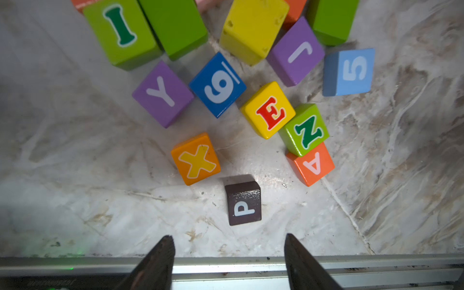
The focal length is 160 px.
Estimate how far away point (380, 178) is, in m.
0.171
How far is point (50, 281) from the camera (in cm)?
13.9
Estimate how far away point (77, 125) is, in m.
0.117
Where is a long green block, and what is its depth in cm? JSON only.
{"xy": [173, 16], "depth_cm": 9.7}
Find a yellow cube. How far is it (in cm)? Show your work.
Pixel: (268, 111)
Edges: (250, 124), (286, 97)
Apparent size = √((286 - 250)² + (124 - 97)²) = 45 px
True size ≈ 3.1 cm
Distance from the camera = focal length · true size / apparent size = 160 · 3.1 / 45 = 11.0 cm
